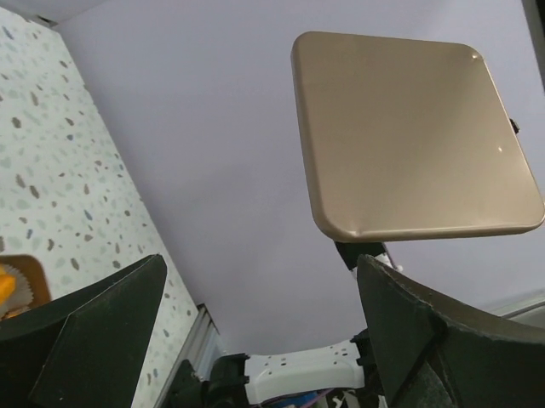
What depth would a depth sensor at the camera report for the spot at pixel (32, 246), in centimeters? 43.6 centimetres
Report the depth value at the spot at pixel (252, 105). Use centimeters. 75.7 centimetres
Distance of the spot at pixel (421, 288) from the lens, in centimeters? 10.2 centimetres
